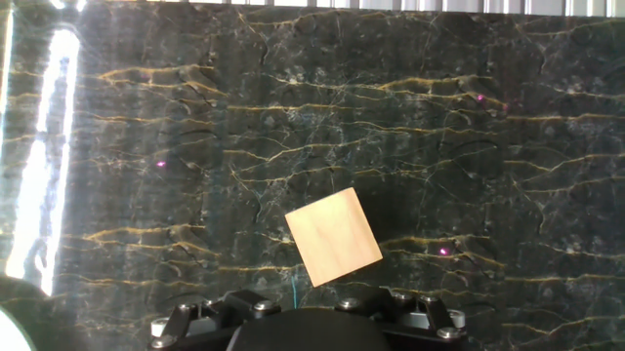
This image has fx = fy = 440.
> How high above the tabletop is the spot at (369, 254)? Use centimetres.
5.5
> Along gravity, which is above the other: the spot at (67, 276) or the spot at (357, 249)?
spot at (357, 249)
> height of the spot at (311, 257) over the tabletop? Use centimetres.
5.6
